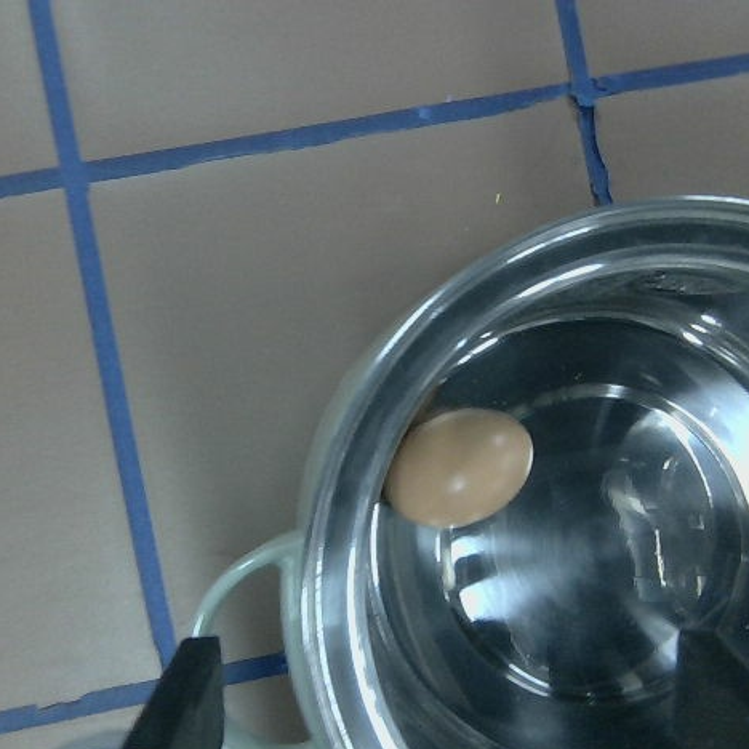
[request] Is the tan egg at 461,464 positioned to the left or right of the gripper in this frame?
[reply] Right
[request] My camera shows the tan egg at 461,464; should I move up or down in this frame to point straight at it?
[reply] Up
[request] What depth would a depth sensor at the camera report for the tan egg at 461,464 (centimeters)?
[reply] 27.2 centimeters
